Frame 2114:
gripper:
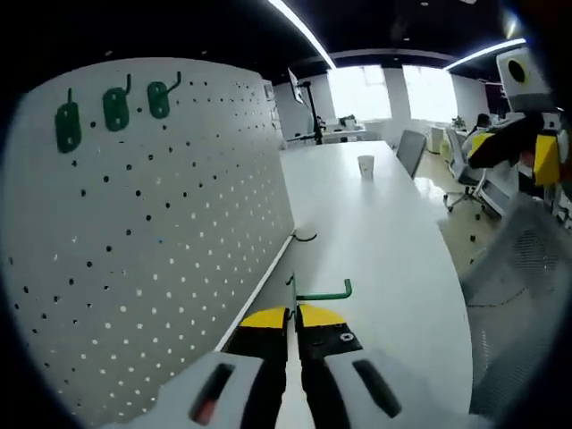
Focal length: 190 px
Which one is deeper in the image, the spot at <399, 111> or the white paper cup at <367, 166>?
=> spot at <399, 111>
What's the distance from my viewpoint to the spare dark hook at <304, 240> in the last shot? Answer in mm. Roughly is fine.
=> 423
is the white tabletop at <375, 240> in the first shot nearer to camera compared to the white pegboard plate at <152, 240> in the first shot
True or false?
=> False.
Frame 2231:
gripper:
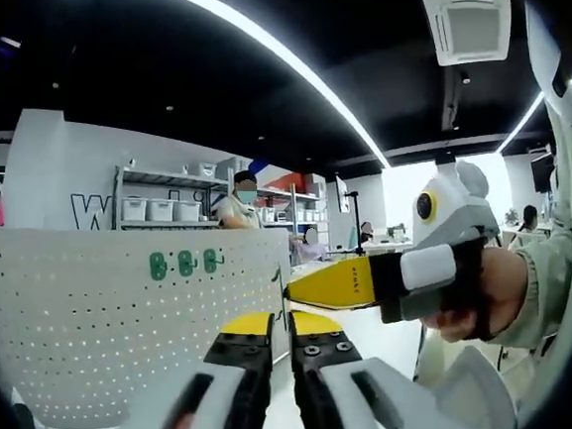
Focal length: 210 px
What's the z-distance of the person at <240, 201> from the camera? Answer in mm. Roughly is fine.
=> 1901
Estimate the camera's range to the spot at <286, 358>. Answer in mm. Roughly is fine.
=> 487
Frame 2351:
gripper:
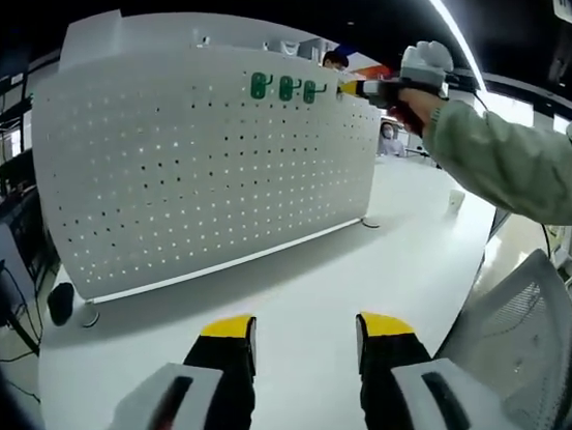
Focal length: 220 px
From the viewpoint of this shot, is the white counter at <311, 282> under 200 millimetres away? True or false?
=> False.
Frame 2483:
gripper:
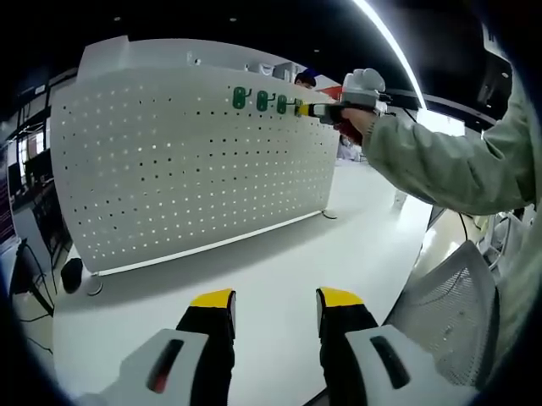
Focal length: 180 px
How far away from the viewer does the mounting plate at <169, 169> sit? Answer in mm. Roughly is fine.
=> 264
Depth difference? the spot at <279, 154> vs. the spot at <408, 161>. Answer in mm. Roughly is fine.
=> 191
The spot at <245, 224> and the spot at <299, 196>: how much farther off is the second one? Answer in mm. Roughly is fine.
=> 81
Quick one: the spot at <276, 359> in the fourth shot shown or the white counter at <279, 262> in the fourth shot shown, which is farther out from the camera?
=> white counter at <279, 262> in the fourth shot shown
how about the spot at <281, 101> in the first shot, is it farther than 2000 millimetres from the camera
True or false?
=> True.
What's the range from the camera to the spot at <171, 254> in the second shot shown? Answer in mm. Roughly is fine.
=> 298
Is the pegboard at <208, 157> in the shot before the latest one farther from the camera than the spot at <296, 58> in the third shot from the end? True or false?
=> False.
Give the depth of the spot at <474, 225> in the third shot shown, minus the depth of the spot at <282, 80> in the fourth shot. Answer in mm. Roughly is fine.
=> 262
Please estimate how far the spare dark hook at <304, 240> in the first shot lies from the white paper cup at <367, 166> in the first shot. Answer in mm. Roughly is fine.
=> 458
